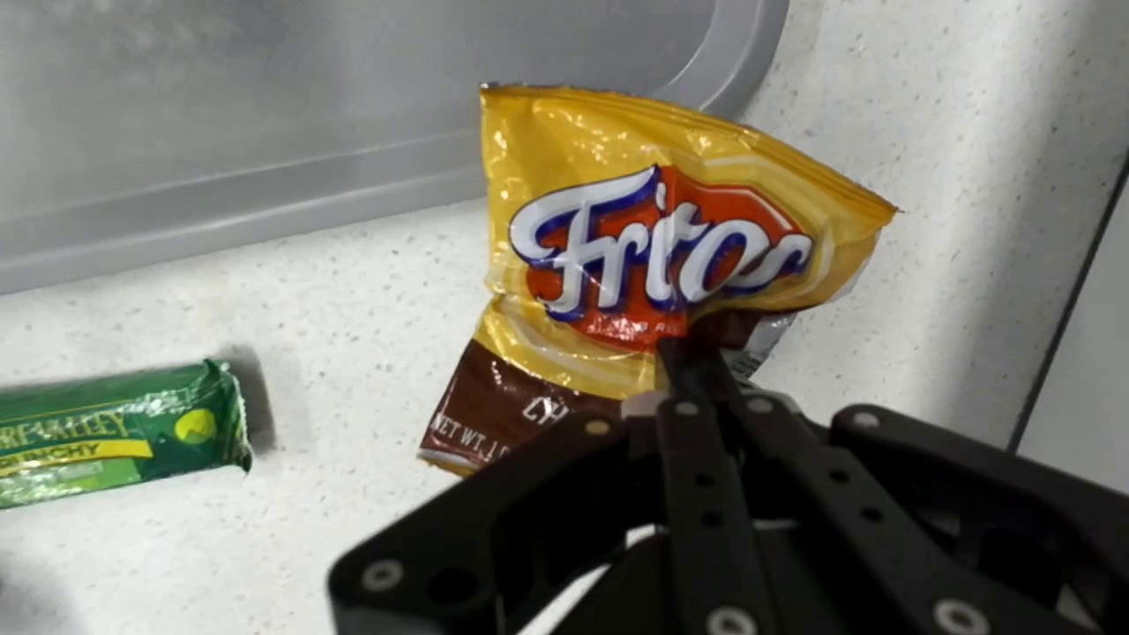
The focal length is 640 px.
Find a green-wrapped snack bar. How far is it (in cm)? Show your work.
Pixel: (115, 432)
Edge pixels: (111, 375), (128, 485)
Apparent span = √((128 − 111)² + (485 − 375)²) = 111 px
Physical span ≈ 4.2 cm
Depth = focal length × physical span ÷ apparent span = 640 × 4.2 ÷ 111 = 24.2 cm
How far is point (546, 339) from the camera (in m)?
0.165
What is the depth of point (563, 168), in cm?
14.9
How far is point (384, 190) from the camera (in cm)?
22.0
